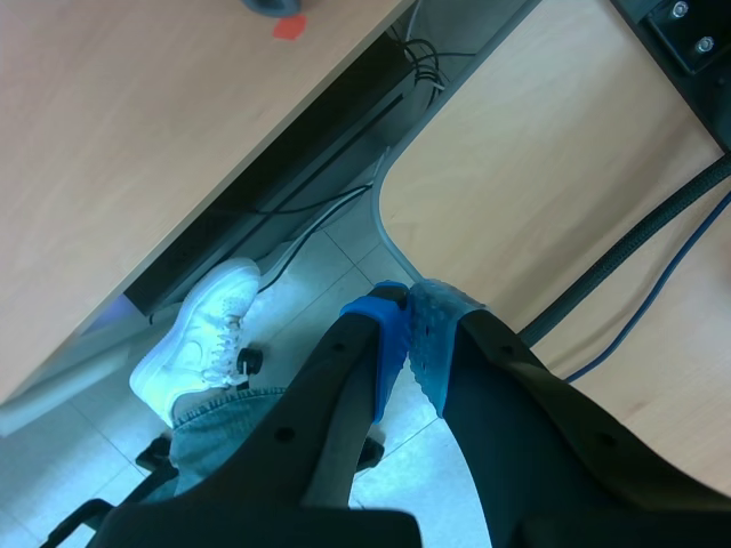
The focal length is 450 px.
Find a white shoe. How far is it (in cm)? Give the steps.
Position in the image: (194, 359)
Endpoints: (160, 416), (259, 277)
Size in pixels = √((259 - 160)² + (416 - 277)²) = 171 px
Physical size ≈ 25.3 cm
Depth = focal length × physical size / size in pixels = 450 × 25.3 / 171 = 66.6 cm
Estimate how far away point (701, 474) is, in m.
0.39
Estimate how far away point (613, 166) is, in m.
0.35
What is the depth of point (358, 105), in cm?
52.3
